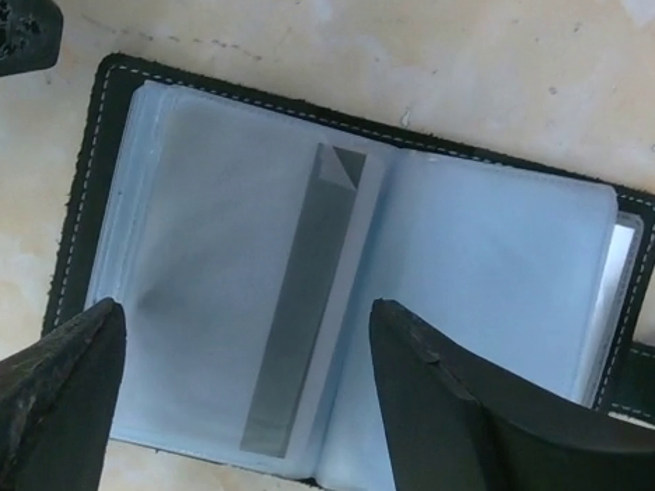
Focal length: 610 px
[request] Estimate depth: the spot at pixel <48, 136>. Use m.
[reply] 0.157
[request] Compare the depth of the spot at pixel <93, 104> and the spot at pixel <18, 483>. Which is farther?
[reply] spot at pixel <93, 104>
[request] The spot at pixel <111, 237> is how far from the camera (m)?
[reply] 0.154
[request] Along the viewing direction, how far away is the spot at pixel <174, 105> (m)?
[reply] 0.149
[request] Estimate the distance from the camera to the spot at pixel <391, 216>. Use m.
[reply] 0.159
